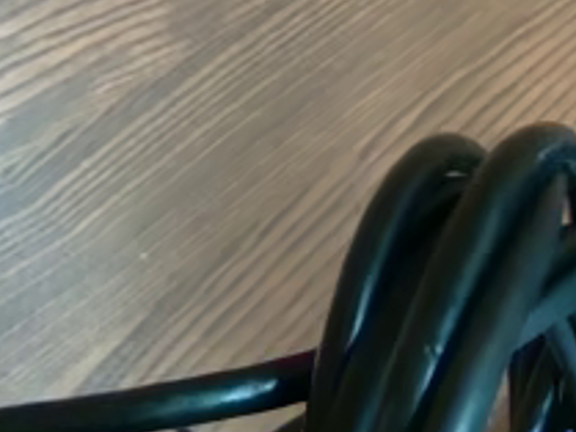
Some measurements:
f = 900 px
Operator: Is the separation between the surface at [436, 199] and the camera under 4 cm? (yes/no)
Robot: No.
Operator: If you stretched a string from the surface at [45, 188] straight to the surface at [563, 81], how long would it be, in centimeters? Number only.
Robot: 34.7
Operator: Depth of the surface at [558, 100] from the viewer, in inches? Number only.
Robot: 22.9
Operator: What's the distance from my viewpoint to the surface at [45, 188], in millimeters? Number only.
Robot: 417
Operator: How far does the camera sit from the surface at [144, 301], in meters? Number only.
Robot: 0.435
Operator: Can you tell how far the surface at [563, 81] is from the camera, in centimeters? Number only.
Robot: 58.6
